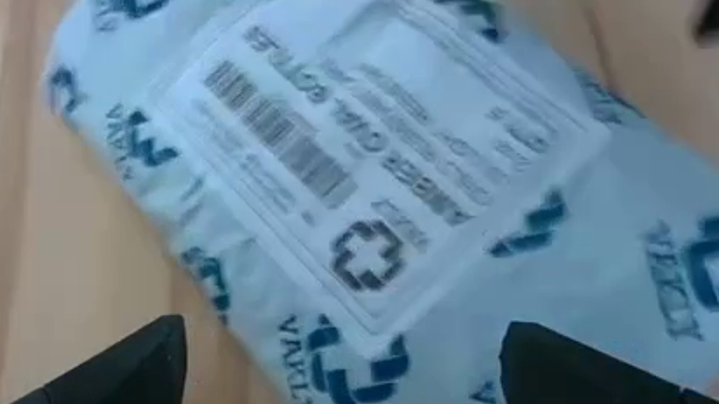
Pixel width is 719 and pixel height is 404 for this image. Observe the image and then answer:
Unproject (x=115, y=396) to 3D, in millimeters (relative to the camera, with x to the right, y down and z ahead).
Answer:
(-32, 25, 68)

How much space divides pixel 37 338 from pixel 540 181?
0.156 m

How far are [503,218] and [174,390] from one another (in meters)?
0.085

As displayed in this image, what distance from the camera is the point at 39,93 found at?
0.208 m

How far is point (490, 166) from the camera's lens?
14.3 cm

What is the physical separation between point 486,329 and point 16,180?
6.66 inches

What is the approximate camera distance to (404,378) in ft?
0.440

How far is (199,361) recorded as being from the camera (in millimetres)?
164

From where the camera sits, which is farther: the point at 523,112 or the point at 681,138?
the point at 681,138

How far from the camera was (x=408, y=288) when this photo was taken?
0.138 metres

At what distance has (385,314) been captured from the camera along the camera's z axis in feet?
0.451

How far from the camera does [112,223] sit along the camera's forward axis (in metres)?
0.184

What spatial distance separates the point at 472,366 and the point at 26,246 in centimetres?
15.1

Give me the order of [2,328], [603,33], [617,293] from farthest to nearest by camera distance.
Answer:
[603,33] → [2,328] → [617,293]

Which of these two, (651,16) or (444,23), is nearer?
(444,23)

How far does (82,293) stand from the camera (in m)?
0.173

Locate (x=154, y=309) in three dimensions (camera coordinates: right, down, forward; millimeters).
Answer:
(-65, 34, 171)

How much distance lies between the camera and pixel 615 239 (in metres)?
0.134

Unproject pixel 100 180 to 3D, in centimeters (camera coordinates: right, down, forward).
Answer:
(-9.2, -0.8, 19.1)

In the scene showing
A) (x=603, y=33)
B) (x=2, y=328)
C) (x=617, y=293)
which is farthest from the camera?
(x=603, y=33)

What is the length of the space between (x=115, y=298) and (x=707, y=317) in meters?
0.159

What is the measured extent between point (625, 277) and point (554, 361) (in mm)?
51

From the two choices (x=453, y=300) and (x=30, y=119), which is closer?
(x=453, y=300)
